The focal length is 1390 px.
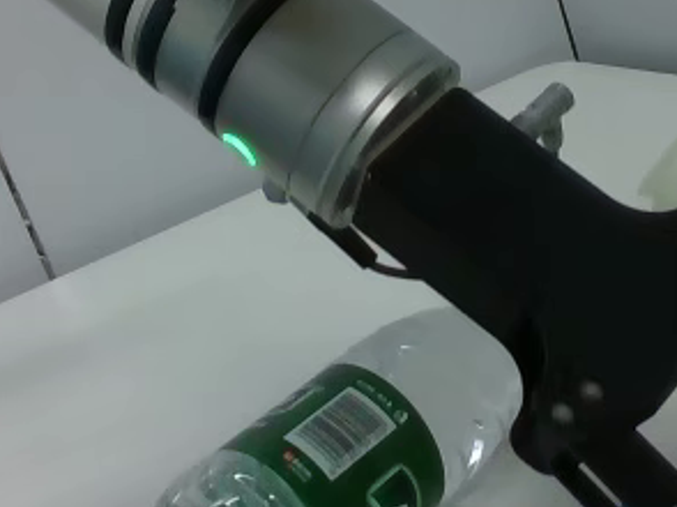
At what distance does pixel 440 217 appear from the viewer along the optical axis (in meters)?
0.347

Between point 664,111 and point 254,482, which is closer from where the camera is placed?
point 254,482

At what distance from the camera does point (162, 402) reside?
64.9cm

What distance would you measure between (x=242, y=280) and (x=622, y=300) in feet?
1.463

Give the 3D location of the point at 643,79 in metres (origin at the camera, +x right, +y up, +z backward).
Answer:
(0.192, 0.110, -0.870)

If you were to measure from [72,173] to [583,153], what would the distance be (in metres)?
0.326

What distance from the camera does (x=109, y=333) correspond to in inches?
29.85

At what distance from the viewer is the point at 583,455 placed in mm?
334

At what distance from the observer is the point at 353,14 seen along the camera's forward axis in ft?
1.183

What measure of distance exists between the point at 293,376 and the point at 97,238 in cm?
31.9

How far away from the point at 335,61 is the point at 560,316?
86 mm

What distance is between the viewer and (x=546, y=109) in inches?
17.65

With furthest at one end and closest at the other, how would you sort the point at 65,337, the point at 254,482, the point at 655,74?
the point at 655,74 → the point at 65,337 → the point at 254,482

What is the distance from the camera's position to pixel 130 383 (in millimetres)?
682

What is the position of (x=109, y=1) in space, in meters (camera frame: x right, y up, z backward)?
(-0.062, 0.069, -0.379)

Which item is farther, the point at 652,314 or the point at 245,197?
the point at 245,197

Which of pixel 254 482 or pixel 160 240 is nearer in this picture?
pixel 254 482

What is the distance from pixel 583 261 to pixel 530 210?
18 mm

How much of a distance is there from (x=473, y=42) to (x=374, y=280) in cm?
33.0

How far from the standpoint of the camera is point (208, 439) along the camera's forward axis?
59.6 cm

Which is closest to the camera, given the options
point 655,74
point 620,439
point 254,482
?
point 620,439

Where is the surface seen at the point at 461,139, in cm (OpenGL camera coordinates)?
(3.1, 2.9, -35.3)

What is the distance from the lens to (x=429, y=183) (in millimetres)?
350
